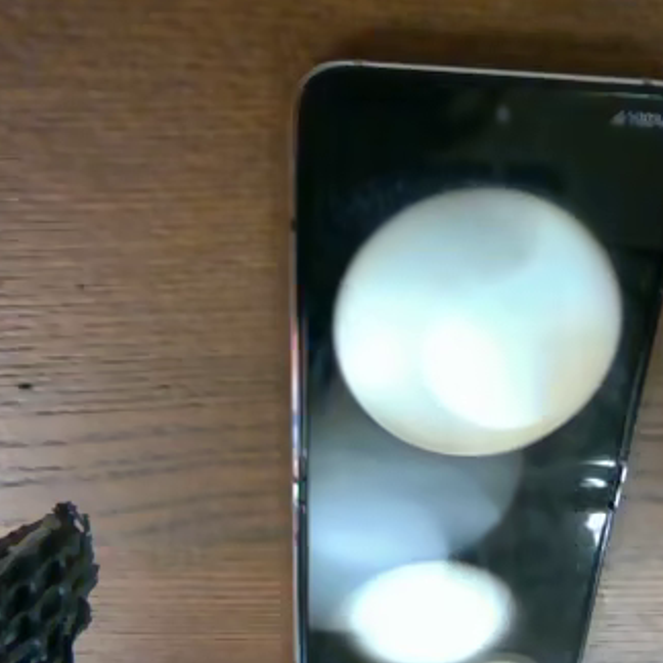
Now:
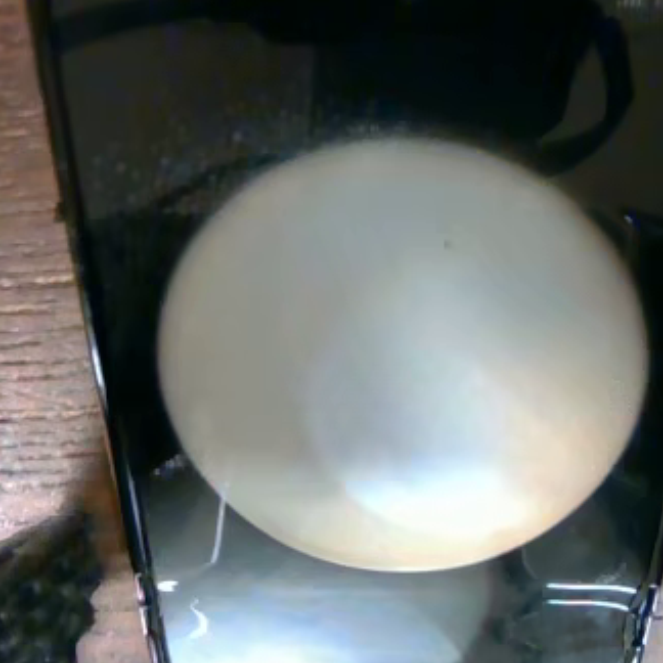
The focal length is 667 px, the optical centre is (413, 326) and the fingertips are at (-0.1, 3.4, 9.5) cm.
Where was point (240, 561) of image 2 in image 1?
[367, 450]
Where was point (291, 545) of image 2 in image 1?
[400, 437]
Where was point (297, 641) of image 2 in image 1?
[396, 504]
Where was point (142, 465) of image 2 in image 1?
[319, 385]
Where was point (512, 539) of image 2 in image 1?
[536, 433]
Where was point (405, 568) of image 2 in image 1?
[469, 452]
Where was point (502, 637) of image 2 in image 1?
[527, 503]
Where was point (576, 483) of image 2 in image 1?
[577, 394]
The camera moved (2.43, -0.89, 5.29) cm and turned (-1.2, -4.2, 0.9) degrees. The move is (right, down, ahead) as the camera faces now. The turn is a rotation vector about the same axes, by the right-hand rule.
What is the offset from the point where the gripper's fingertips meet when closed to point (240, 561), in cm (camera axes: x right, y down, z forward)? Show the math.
In image 1: (367, 450)
Lens distortion: small
With the camera's turn undone = (367, 450) rotated by (1.2, 4.2, -0.9) degrees = (418, 436)
Parallax in x = 418 - 240 = 178 px
Pixels from centre = 418 - 413 = 5 px
Depth = (focal length * move right - pixels from centre * move ahead) / parallax = (667 * 2.43 - 5 * 5.29) / 178 = (1620.81 - 26.45) / 178 = 1594.36 / 178 = 9.0 cm
Right of the camera = (x - centre x) * depth / focal length = (240 - 413) * 9.0 / 667 = -2.3 cm
Down from the camera = (y - centre y) * depth / focal length = (561 - 326) * 9.0 / 667 = 3.2 cm
Offset = (right, down, depth) - fingertips = (-2.3, 3.2, 9.0) - (-0.1, 3.4, 9.5) = (-2.2, -0.2, -0.5) cm
Would the fingertips close on that exact spot? maybe
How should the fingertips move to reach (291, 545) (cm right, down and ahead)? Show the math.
In image 1: (400, 437)
Lens distortion: small
With the camera's turn undone = (400, 437) rotated by (1.2, 4.2, -0.9) degrees = (451, 423)
Parallax in x = 451 - 291 = 160 px
Pixels from centre = 451 - 413 = 38 px
Depth = (focal length * move right - pixels from centre * move ahead) / parallax = (667 * 2.43 - 38 * 5.29) / 160 = (1620.81 - 201.02) / 160 = 1419.79 / 160 = 8.9 cm
Right of the camera = (x - centre x) * depth / focal length = (291 - 413) * 8.9 / 667 = -1.6 cm
Down from the camera = (y - centre y) * depth / focal length = (545 - 326) * 8.9 / 667 = 2.9 cm
Offset = (right, down, depth) - fingertips = (-1.6, 2.9, 8.9) - (-0.1, 3.4, 9.5) = (-1.5, -0.5, -0.6) cm
Would the fingertips close on that exact spot? yes
